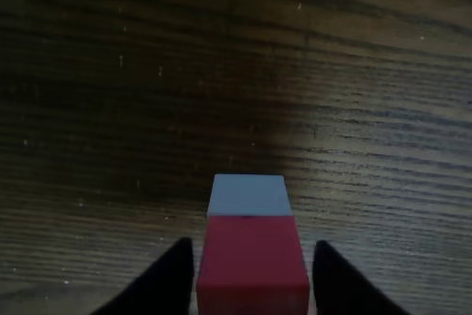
Along its own axes, the gripper should go toward the pale grey-blue cube at (x=248, y=195) by 0.001 m left and 0.016 m up.
Along where the gripper points, the separation between its tips and the pale grey-blue cube at (x=248, y=195) is 0.012 m.
Relative to the camera, the red cube at (x=252, y=283) sits at a depth of 0.066 m.
